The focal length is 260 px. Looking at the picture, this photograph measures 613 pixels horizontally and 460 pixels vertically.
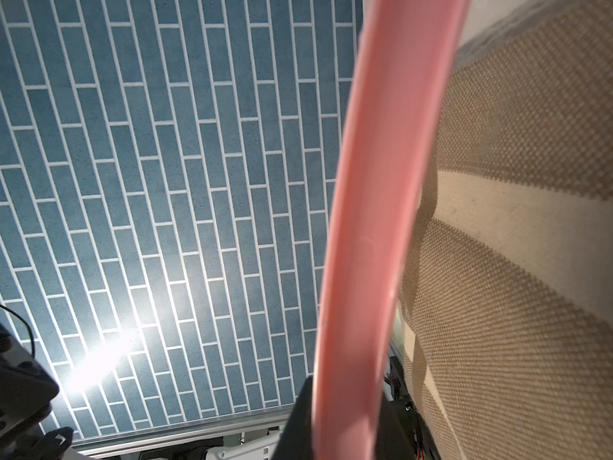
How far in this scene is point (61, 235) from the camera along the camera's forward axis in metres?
0.59

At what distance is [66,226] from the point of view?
1.909 ft

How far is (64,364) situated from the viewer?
2.126 feet

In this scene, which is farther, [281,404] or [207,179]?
[281,404]

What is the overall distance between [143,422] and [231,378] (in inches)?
9.63

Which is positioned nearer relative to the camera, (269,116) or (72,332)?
(269,116)

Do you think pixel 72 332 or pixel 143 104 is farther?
pixel 72 332

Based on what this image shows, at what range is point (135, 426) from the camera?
68.9 centimetres

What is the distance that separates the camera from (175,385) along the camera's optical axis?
668 millimetres

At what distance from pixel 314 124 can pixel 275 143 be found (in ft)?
0.29

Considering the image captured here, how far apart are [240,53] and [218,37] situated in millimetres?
43

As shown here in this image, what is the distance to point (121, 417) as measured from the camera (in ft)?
2.23

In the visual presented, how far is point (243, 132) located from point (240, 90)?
7.4 cm

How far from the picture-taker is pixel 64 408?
67.3cm

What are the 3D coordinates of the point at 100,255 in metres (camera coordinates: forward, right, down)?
(0.596, -0.429, 0.052)

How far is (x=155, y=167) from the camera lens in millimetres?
561

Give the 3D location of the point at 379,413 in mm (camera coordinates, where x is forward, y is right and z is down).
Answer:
(67, 20, 47)

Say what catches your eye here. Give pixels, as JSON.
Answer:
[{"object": "brown plaid scarf", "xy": [560, 279]}, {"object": "pink hanger", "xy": [381, 199]}]
